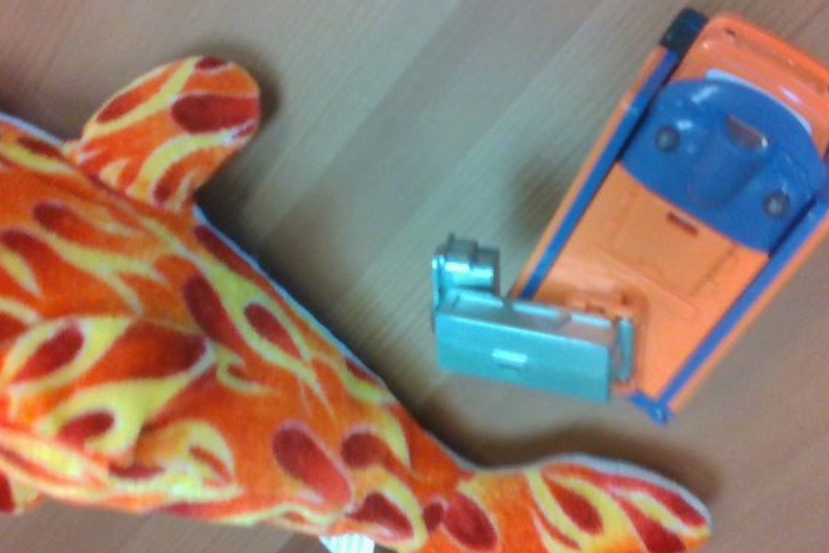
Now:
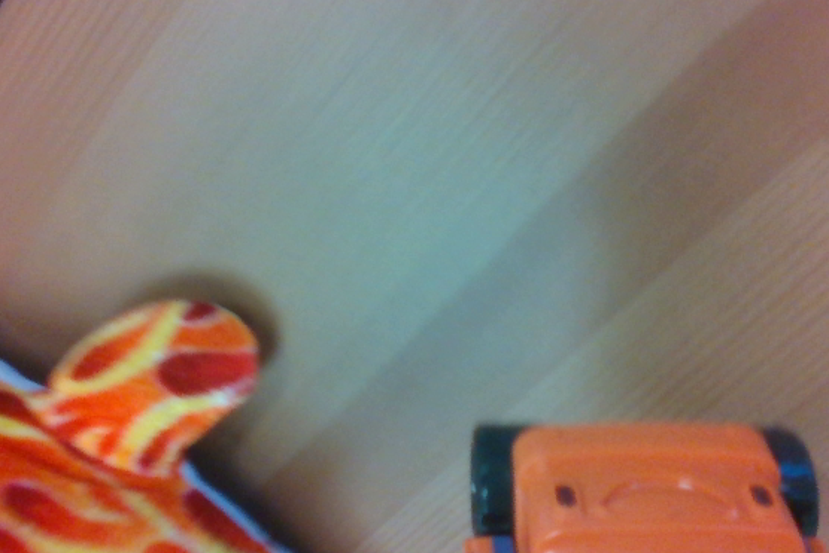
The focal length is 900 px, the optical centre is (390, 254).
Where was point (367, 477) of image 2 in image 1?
[360, 219]
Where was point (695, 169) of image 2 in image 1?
out of view
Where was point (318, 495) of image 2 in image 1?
[320, 240]
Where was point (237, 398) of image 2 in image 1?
[242, 138]
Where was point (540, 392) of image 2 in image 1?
[501, 120]
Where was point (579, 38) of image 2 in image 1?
out of view
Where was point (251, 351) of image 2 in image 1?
[254, 95]
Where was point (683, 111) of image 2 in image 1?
out of view
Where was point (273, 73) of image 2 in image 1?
out of view
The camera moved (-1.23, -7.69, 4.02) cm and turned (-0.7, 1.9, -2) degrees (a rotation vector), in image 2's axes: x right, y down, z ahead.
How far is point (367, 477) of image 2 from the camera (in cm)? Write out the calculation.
Match in image 1: (360, 219)
Lens distortion: small
Without the rotation = (360, 219) rotated by (0.7, -1.9, 2) degrees = (331, 206)
Shift in y = 206 - 477 = -271 px
Pixels from centre = 206 - 254 = -48 px
Depth = (focal length * move down - pixels from centre * move ahead) / shift = (900 * (-7.69) - (-48) * 4.02) / (-271) = (-6921 - (-192.96)) / (-271) = -6728.04 / (-271) = 24.8 cm
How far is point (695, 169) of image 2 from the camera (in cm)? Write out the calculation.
Match in image 1: out of view, so can't triangulate
Depth ≈ 19.9 cm
